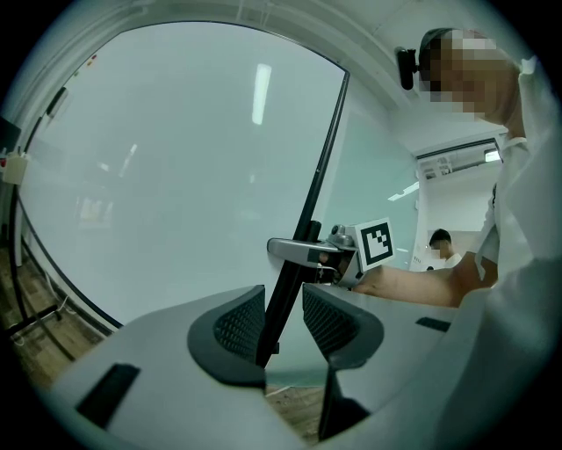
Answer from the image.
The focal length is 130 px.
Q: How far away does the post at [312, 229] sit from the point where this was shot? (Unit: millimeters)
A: Around 233 millimeters
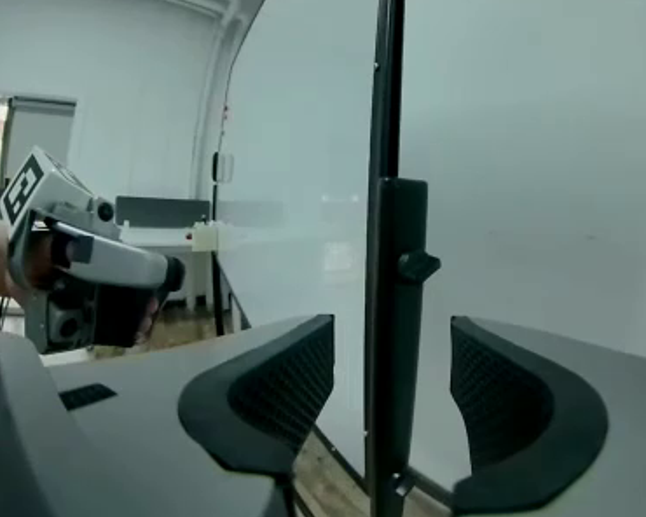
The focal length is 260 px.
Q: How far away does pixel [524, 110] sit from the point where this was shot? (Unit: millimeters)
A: Around 447 millimeters
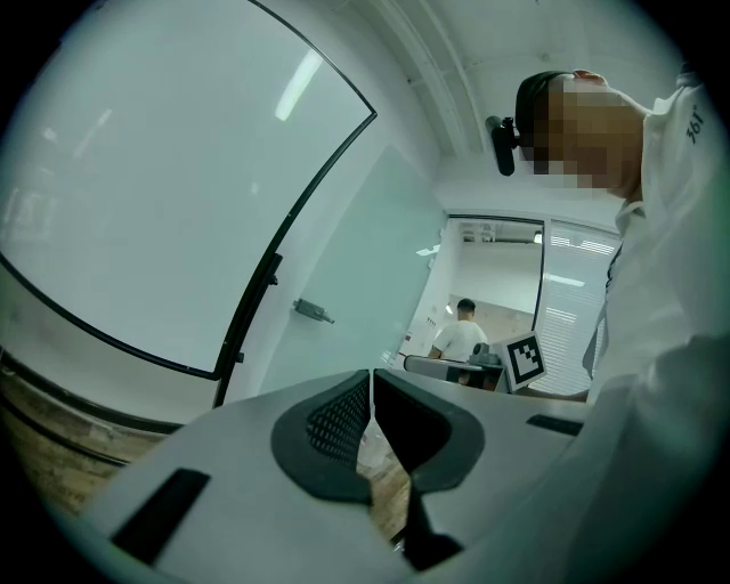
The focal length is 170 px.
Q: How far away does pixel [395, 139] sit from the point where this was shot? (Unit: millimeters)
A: Around 1228 millimeters
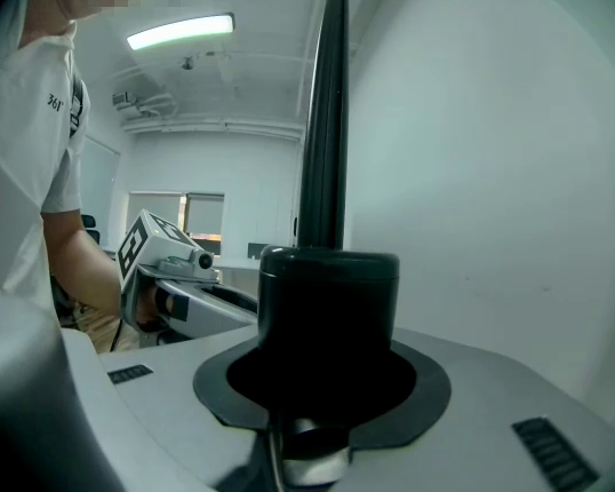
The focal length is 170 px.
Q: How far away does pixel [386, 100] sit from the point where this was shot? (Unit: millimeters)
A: Around 903 millimeters
